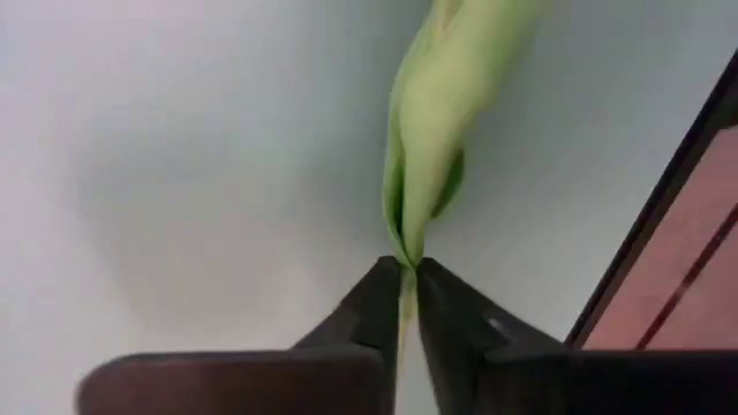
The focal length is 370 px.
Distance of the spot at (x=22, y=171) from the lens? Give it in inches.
~3.0 in
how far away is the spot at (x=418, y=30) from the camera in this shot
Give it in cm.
~7.9 cm
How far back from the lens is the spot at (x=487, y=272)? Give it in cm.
~11.6 cm
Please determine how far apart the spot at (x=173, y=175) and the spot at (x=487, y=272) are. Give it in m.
~0.091 m
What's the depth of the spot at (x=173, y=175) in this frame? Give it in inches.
~3.3 in
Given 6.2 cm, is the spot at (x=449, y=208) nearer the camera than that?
no
